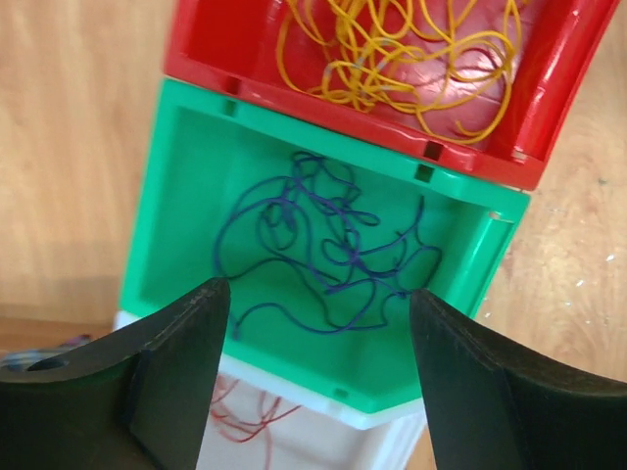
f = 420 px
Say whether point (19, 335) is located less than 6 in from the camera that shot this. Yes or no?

no

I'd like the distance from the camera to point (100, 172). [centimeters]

29.8 cm

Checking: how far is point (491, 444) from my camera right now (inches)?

3.0 in

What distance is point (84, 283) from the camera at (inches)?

12.7 in

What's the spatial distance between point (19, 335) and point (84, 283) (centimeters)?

6.0 cm

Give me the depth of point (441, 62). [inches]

8.9 in

